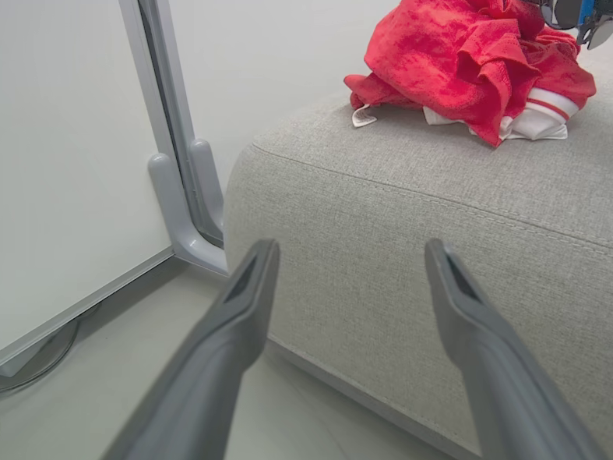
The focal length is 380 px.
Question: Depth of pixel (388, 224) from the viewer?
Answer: 28.9 centimetres

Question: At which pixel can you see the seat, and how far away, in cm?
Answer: (567, 211), 22.8 centimetres

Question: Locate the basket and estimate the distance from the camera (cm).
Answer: no basket in this image

